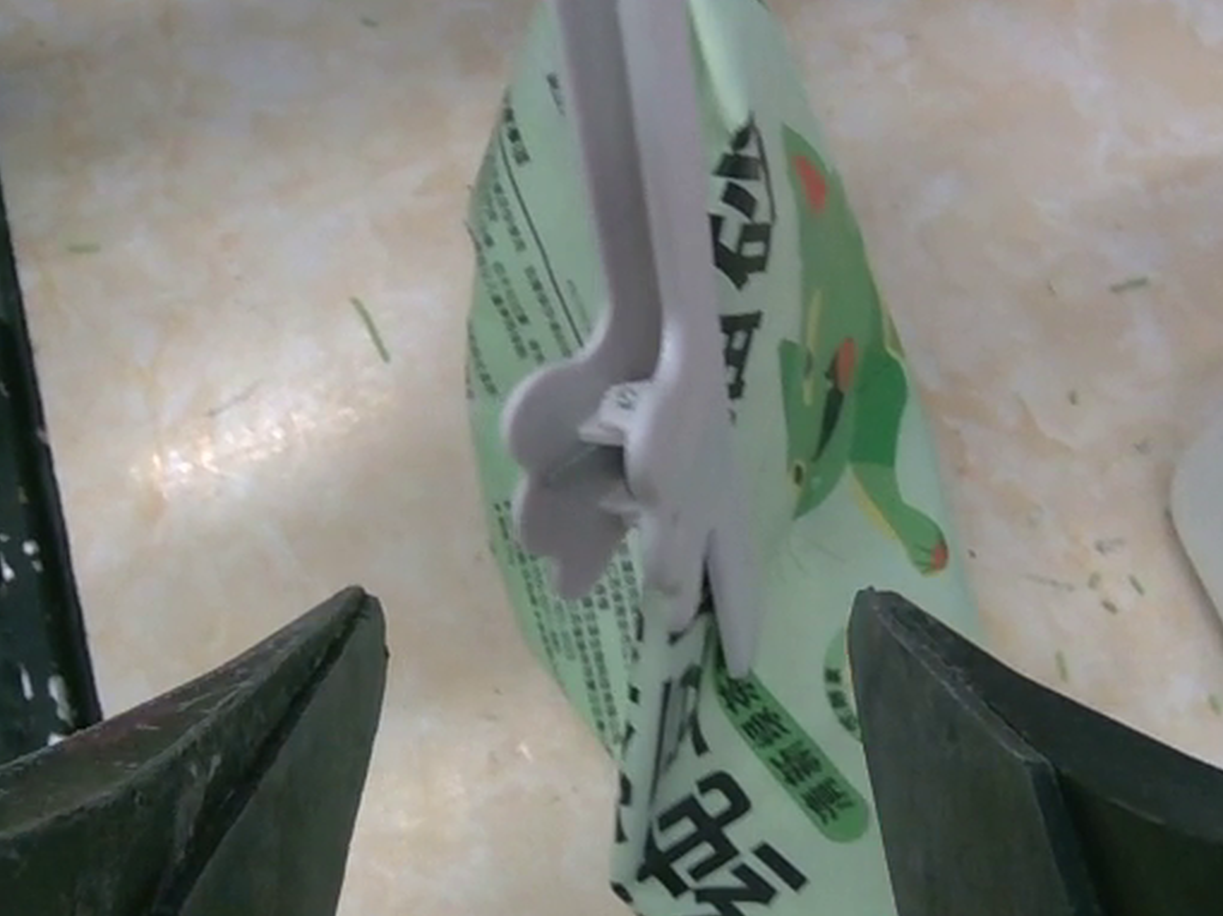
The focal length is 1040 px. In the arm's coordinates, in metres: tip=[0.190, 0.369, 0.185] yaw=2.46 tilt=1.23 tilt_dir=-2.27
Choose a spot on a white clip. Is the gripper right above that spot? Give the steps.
White clip: at (619, 440)
Spot straight below the gripper: (599, 738)
Offset right in the image ~ -0.001 m
Offset up in the image ~ 0.021 m
Image right, in the arm's axes = (cos(yaw), sin(yaw)) = (cos(2.46), sin(2.46)) = (-0.777, 0.630)
Image up, in the arm's axes = (-sin(yaw), cos(yaw)) = (-0.630, -0.777)
Move = offset right * image right + offset up * image up = -0.001 * (-0.777, 0.630) + 0.021 * (-0.630, -0.777) = (-0.012, -0.017) m
Goal = tip + move = (0.190, 0.369) + (-0.012, -0.017) = (0.178, 0.352) m
Length of the move = sqrt((-0.012)**2 + (-0.017)**2) = 0.021 m
Lined up (within 0.02 m)? 0.021 >= 0.02, so no
